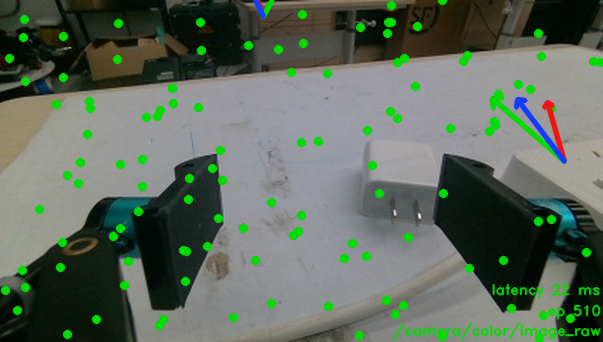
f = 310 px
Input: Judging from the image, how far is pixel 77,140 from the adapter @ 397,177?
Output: 27 cm
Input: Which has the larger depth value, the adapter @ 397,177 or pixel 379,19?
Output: pixel 379,19
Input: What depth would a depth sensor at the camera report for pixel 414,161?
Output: 19 cm
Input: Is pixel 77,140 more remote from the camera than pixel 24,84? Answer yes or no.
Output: no
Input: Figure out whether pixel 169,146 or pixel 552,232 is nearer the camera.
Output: pixel 552,232
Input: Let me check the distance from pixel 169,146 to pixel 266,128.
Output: 8 cm
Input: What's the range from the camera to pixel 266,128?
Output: 28 cm
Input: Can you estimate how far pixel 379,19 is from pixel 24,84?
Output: 257 cm
